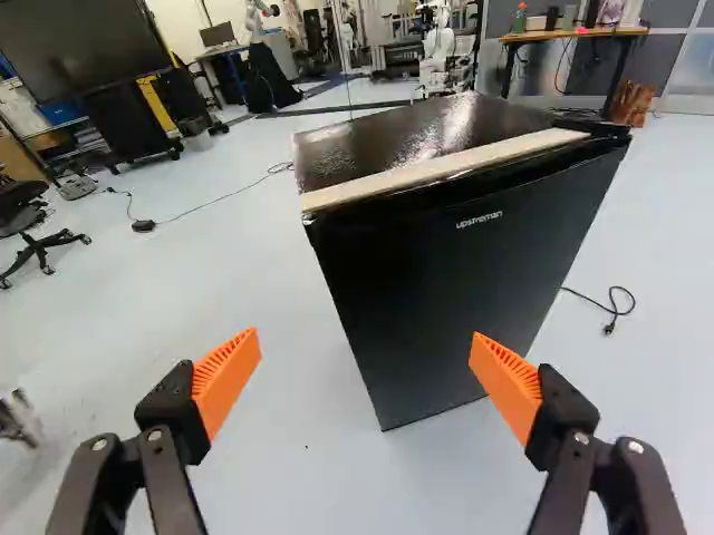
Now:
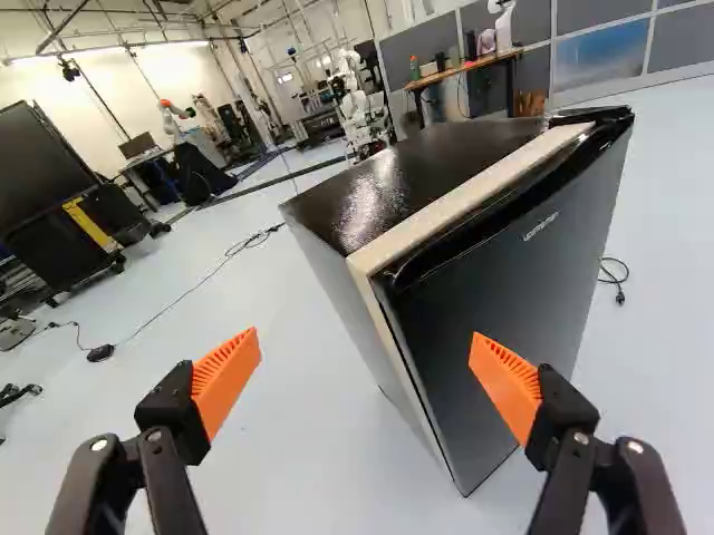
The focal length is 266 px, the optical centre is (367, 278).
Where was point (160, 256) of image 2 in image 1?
[212, 155]
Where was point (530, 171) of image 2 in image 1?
[489, 164]
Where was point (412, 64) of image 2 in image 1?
[518, 11]
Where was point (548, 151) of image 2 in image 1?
[520, 150]
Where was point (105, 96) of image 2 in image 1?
out of view
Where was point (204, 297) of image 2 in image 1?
[238, 204]
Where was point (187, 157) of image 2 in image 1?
[260, 59]
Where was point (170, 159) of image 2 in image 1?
[244, 57]
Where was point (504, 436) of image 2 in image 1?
[427, 396]
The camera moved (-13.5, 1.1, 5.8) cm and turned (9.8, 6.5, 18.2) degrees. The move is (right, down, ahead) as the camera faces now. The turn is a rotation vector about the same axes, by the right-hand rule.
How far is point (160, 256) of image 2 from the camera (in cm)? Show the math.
Match in image 1: (212, 155)
Lens distortion: small
Corrected for the turn = (212, 155) rotated by (-9.8, -6.5, -18.2) degrees = (152, 258)
Disparity in x = 152 - 160 = -8 px, too small to triangulate
Depth ≈ 318.1 cm
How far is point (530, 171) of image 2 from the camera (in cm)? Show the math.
Match in image 1: (489, 164)
Lens distortion: small
Corrected for the turn = (489, 164) rotated by (-9.8, -6.5, -18.2) degrees = (418, 193)
Disparity in x = 418 - 530 = -112 px
Pixels from centre = 418 - 367 = 51 px
Depth = (focal length * move right - pixels from centre * move ahead) / disparity = (266 * (-13.5) - 51 * 5.8) / (-112) = (-3591 - 295.8) / (-112) = -3886.8 / (-112) = 34.7 cm
